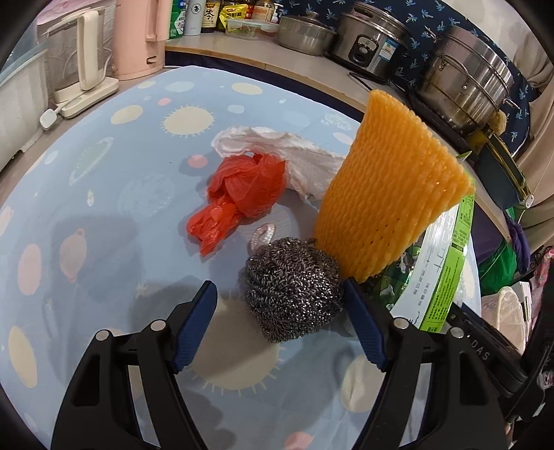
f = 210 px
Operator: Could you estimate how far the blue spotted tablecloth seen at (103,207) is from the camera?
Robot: about 5.3 in
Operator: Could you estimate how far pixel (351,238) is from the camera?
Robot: about 4.3 in
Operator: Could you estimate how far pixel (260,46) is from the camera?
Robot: about 17.2 in
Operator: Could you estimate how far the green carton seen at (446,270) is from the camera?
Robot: about 4.4 in
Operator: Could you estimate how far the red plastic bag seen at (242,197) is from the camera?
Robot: about 5.5 in
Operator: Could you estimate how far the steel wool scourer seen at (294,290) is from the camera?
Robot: about 3.8 in
